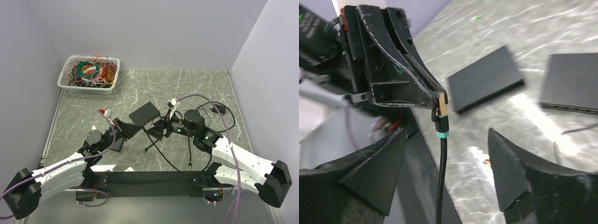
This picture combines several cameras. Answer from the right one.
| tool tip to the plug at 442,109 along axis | 24 mm |
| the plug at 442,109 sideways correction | 4 mm to the left |
